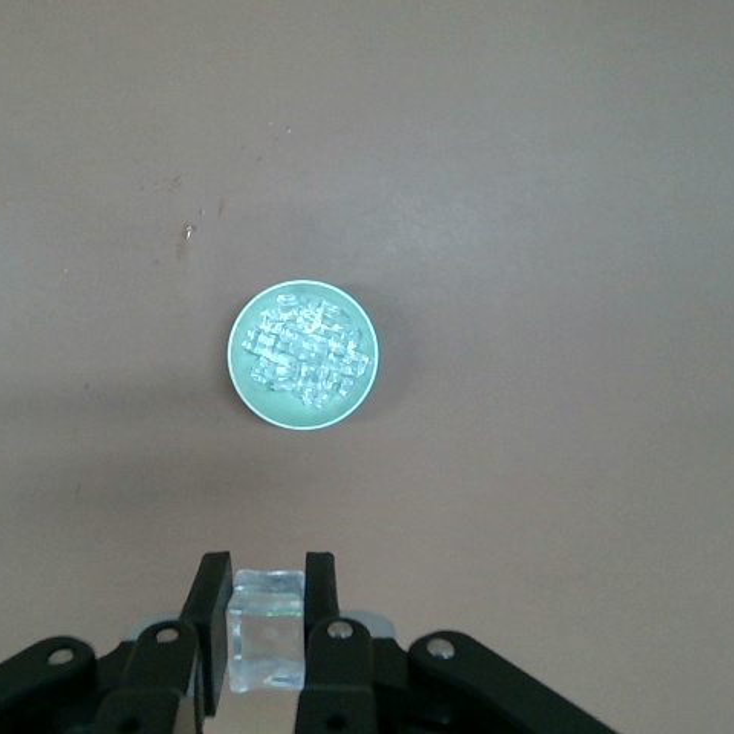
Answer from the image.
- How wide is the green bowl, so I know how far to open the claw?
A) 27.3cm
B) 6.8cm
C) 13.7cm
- C) 13.7cm
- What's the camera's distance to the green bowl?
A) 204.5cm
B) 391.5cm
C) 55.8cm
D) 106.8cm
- C) 55.8cm
